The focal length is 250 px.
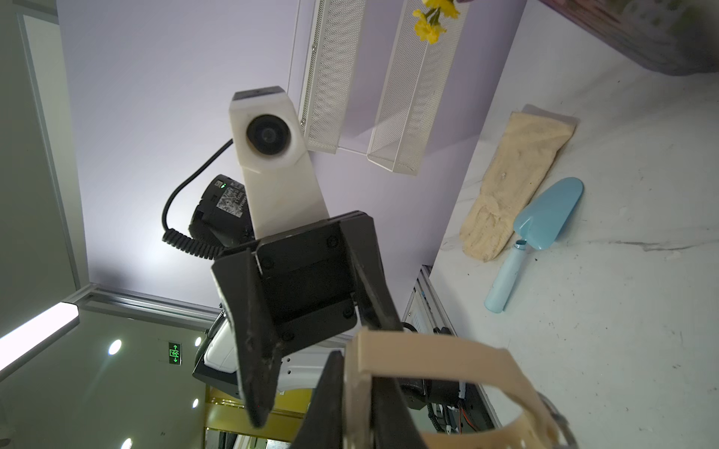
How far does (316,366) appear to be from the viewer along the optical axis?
0.42m

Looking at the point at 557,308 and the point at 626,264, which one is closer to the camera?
the point at 626,264

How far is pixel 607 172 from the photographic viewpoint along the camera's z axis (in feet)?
0.89

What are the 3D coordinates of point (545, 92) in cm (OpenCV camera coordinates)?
(29.2, -18.1, 38.7)

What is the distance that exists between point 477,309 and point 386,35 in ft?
1.73

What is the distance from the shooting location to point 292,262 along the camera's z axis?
0.493 ft

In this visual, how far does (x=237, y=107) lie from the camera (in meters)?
0.12

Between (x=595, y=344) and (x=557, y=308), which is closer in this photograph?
(x=595, y=344)

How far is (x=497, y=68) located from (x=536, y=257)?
0.42 m

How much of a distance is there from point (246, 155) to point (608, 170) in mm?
358

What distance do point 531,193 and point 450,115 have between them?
29.5 cm

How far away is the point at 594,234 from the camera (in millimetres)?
271

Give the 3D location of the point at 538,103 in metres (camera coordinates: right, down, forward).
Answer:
(0.289, -0.169, 0.396)

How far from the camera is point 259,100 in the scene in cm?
12.5

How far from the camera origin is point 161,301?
77.2 cm

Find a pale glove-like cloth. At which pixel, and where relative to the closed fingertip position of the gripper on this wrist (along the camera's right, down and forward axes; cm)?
(513, 175), offset (25.7, -11.7, 31.6)

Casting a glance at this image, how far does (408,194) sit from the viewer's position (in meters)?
0.66
